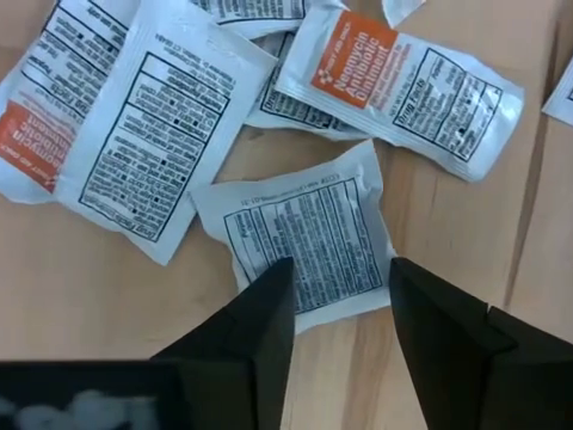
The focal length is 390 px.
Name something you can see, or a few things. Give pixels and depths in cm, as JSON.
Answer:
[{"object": "white square sachet", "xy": [305, 245], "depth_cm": 10.5}]

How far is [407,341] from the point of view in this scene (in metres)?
0.092

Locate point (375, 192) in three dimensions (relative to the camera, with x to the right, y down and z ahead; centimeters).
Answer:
(2.4, -0.6, 10.3)

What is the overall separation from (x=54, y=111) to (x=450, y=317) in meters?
0.102

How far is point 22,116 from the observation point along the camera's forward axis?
0.100 m

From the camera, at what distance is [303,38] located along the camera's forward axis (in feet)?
0.308

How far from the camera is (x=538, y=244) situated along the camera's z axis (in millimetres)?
108

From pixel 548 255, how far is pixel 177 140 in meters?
0.108

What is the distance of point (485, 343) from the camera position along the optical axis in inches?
2.41

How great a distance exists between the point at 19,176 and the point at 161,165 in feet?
0.123

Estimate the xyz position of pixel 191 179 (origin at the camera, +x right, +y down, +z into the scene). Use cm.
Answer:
(-2.4, -0.9, 10.0)

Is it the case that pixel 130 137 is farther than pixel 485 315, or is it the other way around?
pixel 130 137

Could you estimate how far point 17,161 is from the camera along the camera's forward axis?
0.336ft

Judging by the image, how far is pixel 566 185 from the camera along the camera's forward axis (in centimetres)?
10.5

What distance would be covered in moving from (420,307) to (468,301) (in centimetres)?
1.0

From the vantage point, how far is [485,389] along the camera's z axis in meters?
0.060
